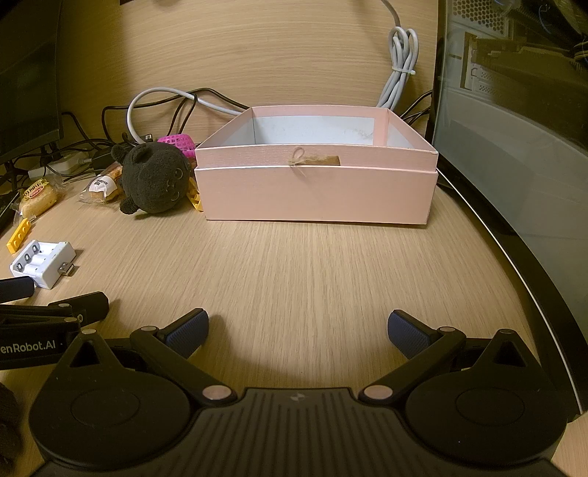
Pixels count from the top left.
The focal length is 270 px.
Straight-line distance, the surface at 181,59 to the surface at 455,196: 17.6 inches.
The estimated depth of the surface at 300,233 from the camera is 9.0 inches.
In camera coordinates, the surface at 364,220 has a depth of 9.1 inches.
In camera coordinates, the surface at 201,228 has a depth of 9.2 inches.
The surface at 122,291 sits 6.8 inches from the camera.
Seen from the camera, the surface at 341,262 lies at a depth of 7.9 inches.
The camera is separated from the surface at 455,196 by 11.6 inches.
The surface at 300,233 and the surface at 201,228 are 3.5 inches apart.
